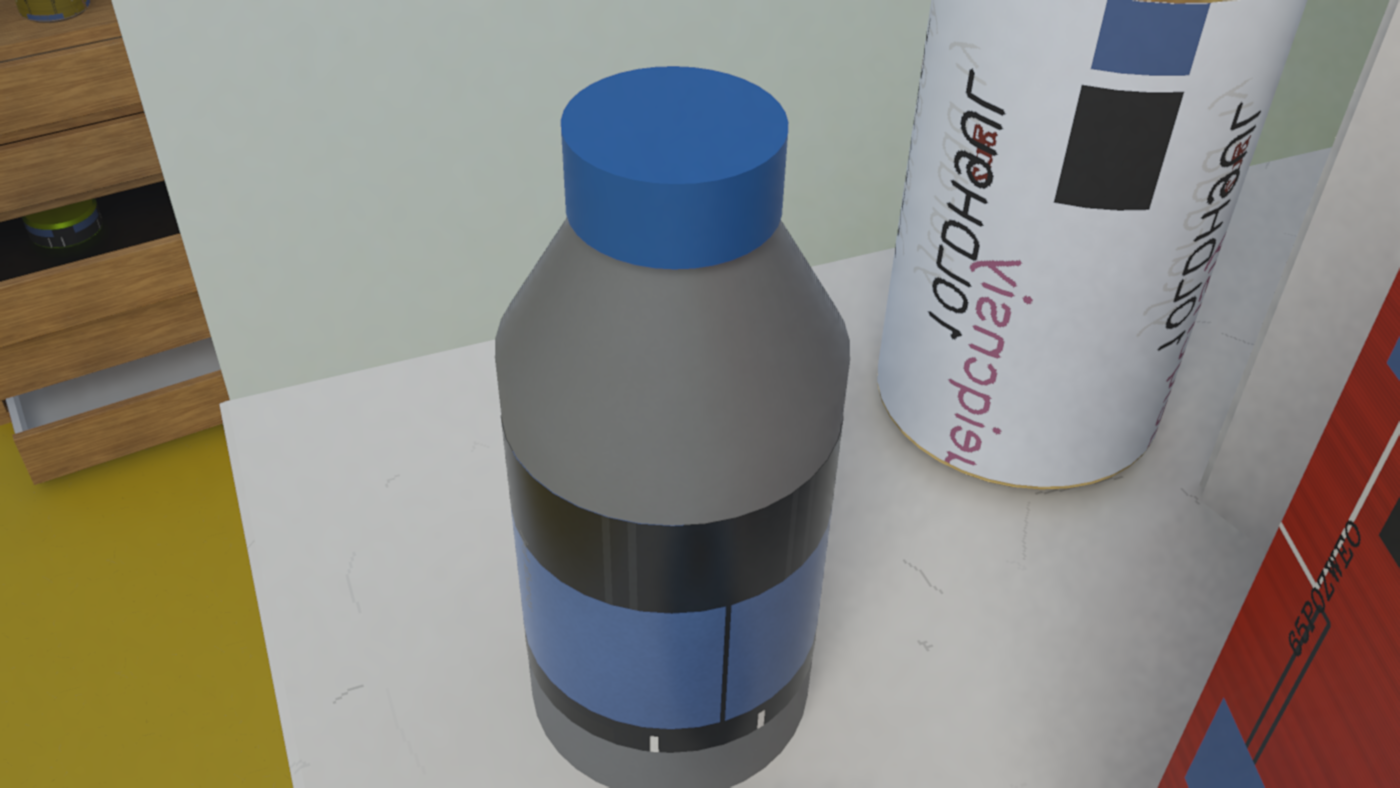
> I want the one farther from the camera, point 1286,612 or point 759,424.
Point 759,424.
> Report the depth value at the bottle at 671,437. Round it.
18 centimeters.
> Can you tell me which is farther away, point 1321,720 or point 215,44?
Point 215,44.
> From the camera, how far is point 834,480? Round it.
21 centimeters.
